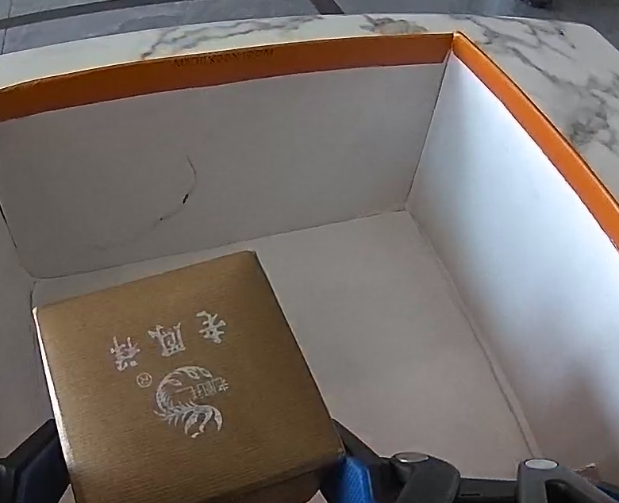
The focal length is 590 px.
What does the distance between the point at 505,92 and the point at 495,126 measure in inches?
0.65

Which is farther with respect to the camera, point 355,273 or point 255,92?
point 355,273

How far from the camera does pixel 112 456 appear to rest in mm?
104

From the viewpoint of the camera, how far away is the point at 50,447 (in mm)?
106

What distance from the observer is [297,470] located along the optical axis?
0.361 feet

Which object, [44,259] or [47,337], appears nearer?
[47,337]

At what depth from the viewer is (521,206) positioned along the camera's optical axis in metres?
0.23

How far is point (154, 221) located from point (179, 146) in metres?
0.04

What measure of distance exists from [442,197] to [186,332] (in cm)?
19.6

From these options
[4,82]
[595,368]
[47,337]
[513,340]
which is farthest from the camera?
[4,82]

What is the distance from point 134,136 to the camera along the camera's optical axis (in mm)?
229

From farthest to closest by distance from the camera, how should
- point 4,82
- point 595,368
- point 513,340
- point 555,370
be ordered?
point 4,82
point 513,340
point 555,370
point 595,368

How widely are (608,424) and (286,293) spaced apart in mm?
157

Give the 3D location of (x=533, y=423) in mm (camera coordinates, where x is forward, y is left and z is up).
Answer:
(244, -103, -73)

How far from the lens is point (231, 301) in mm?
127

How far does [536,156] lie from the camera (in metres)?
0.22

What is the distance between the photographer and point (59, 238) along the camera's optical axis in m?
0.25

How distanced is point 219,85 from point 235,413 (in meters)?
0.15

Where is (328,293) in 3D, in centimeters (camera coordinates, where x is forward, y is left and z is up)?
(28.3, -0.9, -2.0)

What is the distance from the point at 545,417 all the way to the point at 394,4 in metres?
1.34

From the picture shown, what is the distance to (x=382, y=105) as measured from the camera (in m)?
0.26

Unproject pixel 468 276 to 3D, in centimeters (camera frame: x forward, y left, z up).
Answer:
(28.1, -7.8, -1.1)

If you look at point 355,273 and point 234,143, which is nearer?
point 234,143
